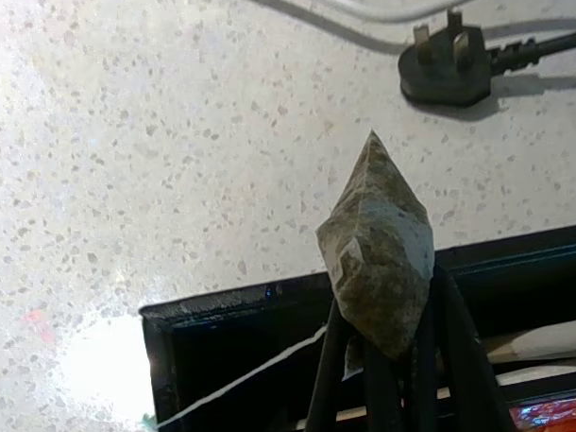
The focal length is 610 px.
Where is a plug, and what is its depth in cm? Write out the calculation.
Location: (445, 74)
Edges: (399, 58), (489, 58)
Size in the image = 489 − 399 = 90 px
Actual size ≈ 3.8 cm
Depth = focal length × actual size ÷ size in the image = 610 × 3.8 ÷ 90 = 25.8 cm
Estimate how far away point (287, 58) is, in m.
0.280
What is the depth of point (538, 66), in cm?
28.1
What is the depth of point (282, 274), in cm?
25.5
